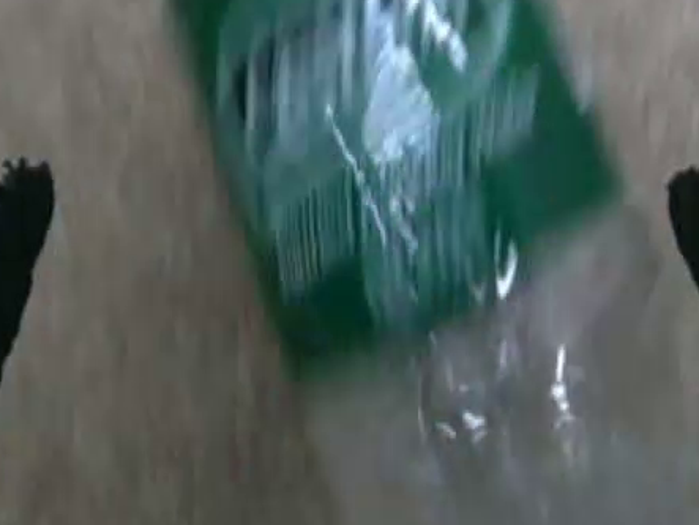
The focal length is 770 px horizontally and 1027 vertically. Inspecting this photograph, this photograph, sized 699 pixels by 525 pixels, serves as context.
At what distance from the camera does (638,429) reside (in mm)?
161

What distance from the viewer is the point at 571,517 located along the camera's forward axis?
15.7 cm

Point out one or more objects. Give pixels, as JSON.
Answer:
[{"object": "bottle", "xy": [407, 175]}]

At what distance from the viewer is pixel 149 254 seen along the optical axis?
14.6 cm

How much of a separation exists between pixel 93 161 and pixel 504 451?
0.299ft

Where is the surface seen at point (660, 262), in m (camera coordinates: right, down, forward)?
(0.065, 0.000, 0.166)

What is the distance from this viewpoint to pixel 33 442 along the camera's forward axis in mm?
139

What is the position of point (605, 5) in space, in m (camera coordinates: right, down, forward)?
(0.056, -0.043, 0.169)

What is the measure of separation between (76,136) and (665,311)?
0.405ft

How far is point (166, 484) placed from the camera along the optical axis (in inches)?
5.63

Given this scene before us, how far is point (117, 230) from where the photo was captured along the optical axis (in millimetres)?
146

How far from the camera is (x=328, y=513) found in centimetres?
14.8

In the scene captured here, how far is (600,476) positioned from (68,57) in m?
0.123

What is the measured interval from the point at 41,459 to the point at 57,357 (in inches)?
0.56

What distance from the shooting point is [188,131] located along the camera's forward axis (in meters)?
0.150
